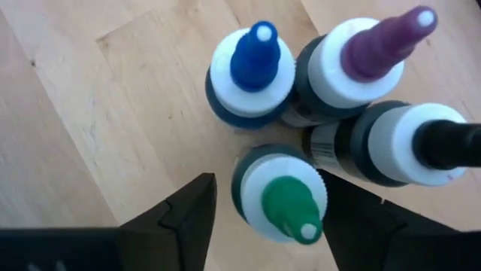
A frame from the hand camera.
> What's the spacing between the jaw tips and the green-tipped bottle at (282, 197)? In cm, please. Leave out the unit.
4.2
